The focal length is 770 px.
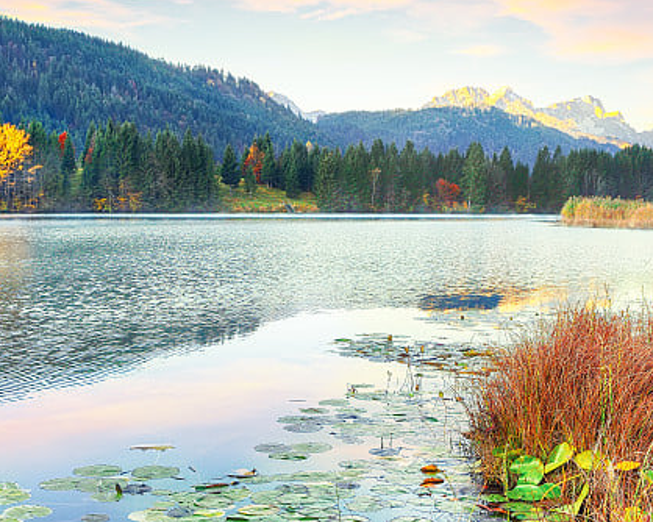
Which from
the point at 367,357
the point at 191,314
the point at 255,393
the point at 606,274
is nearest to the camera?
the point at 255,393

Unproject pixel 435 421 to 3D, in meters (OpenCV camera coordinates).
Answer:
(1.20, 1.80, 8.58)

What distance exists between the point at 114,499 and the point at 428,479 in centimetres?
267

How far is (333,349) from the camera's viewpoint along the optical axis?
12.8m

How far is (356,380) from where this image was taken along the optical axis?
10.6 m

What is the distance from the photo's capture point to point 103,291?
19452 millimetres

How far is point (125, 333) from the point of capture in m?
13.8

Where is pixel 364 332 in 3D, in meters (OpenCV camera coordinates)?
(0.71, 1.37, 14.52)

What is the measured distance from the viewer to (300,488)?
6.28m

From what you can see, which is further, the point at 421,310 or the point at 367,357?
the point at 421,310

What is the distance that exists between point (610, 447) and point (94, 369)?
729 cm

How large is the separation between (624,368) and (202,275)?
1779 cm

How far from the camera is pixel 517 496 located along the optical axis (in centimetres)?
603

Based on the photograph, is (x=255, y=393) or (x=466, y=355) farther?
(x=466, y=355)

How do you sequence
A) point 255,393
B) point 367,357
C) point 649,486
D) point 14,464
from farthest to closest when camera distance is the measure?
point 367,357
point 255,393
point 14,464
point 649,486

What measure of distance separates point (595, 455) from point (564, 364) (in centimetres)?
207

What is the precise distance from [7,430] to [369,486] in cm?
395

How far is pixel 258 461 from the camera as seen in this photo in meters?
7.09

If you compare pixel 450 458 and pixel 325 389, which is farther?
pixel 325 389

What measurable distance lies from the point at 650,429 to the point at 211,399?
16.6ft

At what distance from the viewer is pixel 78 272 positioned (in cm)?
2395

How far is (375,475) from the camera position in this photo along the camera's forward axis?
6.69m

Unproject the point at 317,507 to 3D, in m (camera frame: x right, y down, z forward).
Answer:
(-0.07, 1.91, 5.85)
